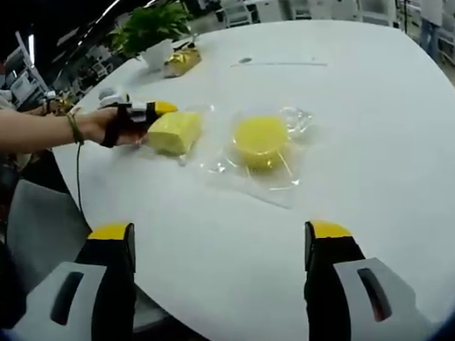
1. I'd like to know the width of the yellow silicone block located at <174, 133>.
Maybe 104 millimeters.
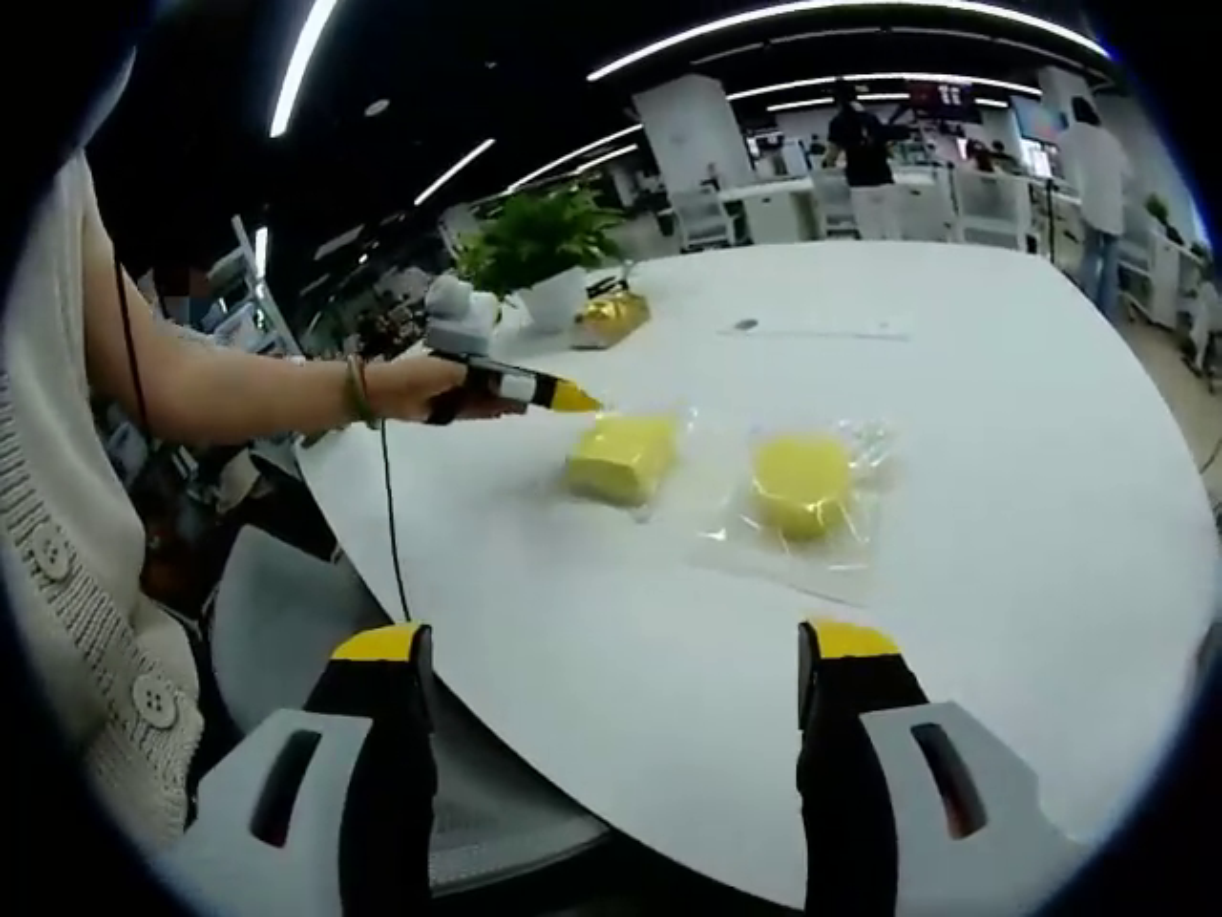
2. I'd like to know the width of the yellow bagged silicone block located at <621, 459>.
Maybe 95 millimeters.
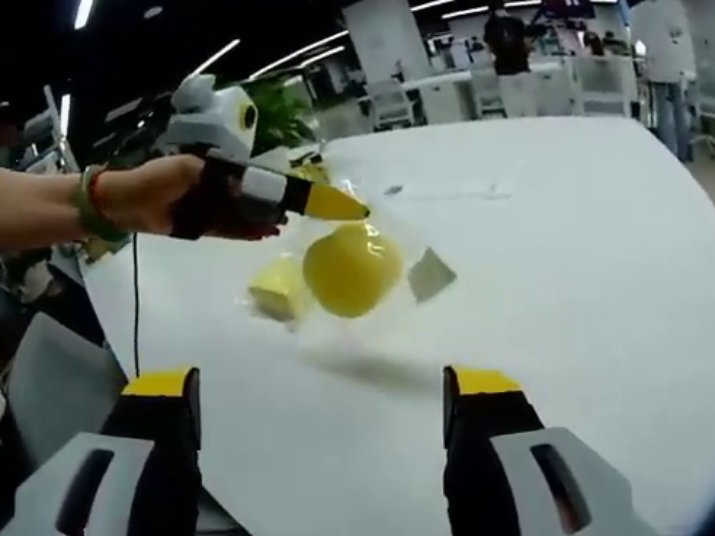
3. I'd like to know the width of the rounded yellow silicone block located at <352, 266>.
Maybe 79 millimeters.
